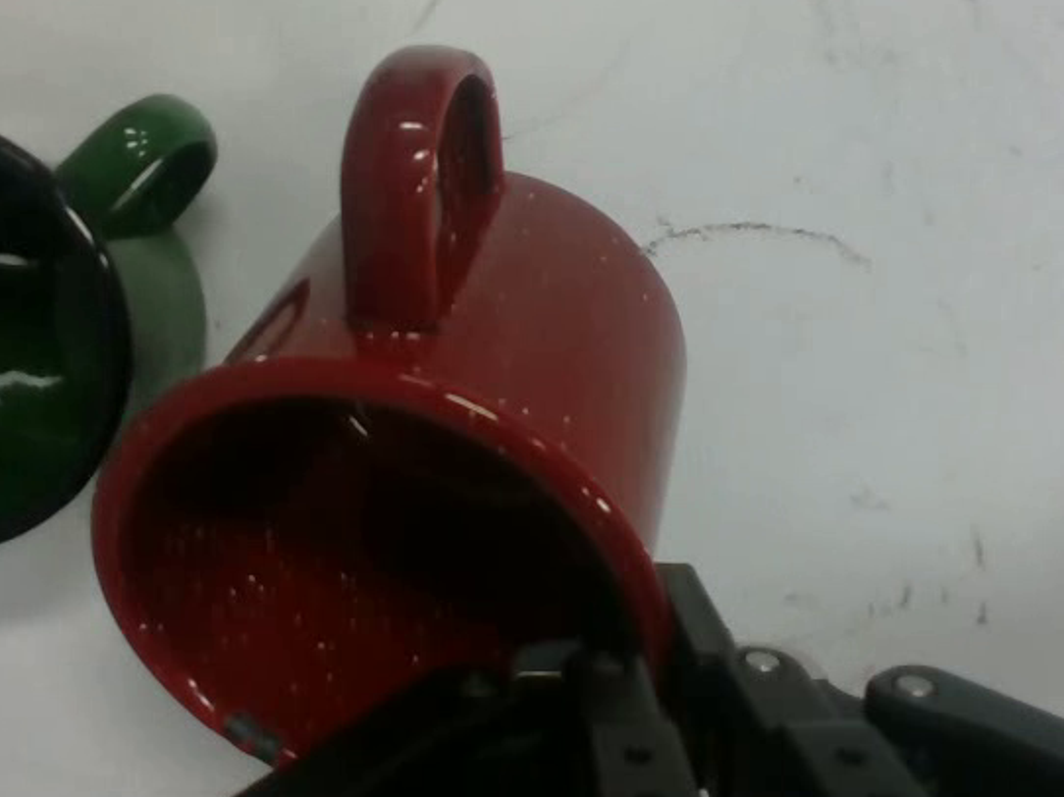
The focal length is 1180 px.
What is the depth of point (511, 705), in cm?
13.4
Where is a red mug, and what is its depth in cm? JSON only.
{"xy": [411, 481], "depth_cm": 23.1}
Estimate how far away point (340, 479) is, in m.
0.23
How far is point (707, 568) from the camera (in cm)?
32.2
